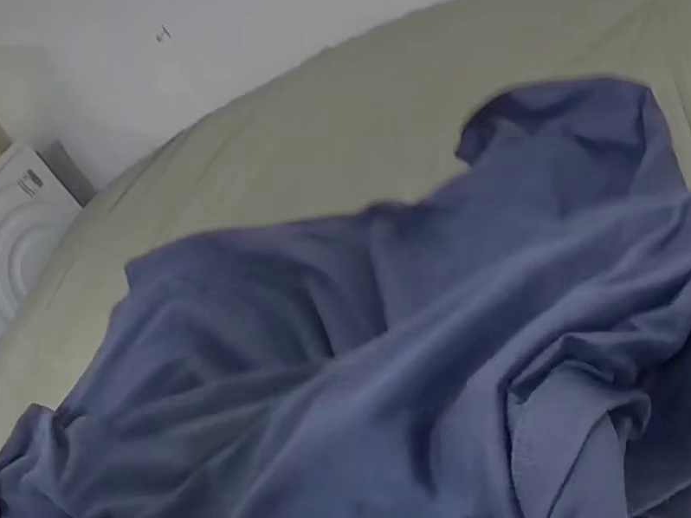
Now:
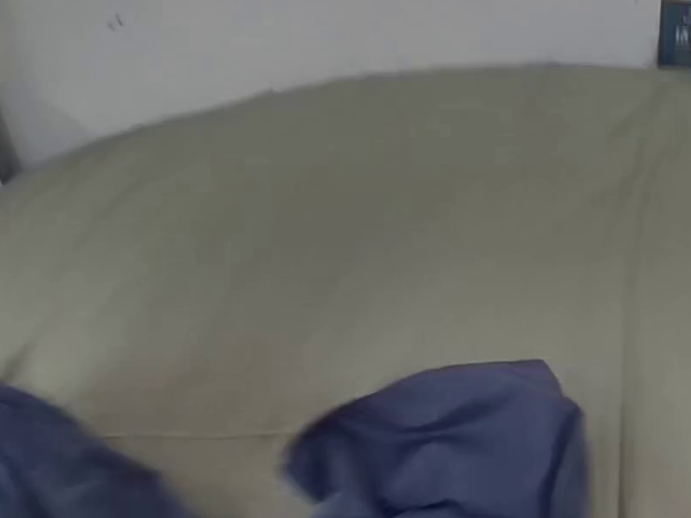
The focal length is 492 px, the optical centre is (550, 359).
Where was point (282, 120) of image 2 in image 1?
[365, 49]
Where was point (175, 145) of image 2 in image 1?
[274, 93]
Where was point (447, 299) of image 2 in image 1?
[548, 74]
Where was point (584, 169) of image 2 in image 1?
[620, 4]
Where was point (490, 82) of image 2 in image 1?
out of view
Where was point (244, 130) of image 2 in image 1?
[334, 64]
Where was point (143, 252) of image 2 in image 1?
[291, 137]
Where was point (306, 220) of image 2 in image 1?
[424, 76]
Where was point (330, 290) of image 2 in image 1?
[462, 94]
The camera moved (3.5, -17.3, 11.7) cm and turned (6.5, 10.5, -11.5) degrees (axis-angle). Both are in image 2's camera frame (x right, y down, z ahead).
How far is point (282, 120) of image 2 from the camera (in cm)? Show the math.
Same point in image 1: (365, 49)
Lens distortion: too large to triangulate
Estimated depth ≈ 54.3 cm
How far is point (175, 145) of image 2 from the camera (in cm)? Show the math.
Same point in image 1: (274, 93)
Lens distortion: too large to triangulate
Estimated depth ≈ 52.5 cm
